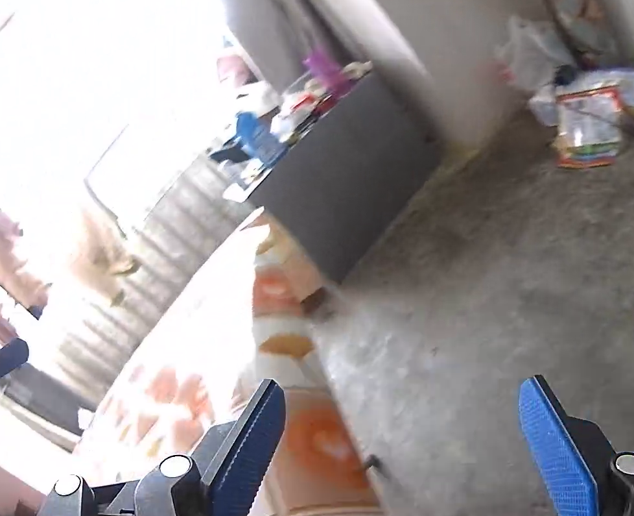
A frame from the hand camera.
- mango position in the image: no mango in this image
- grey cabinet pixel: (x=342, y=177)
- proximity winner the surface at (x=197, y=75) vs the surface at (x=494, y=377): the surface at (x=494, y=377)
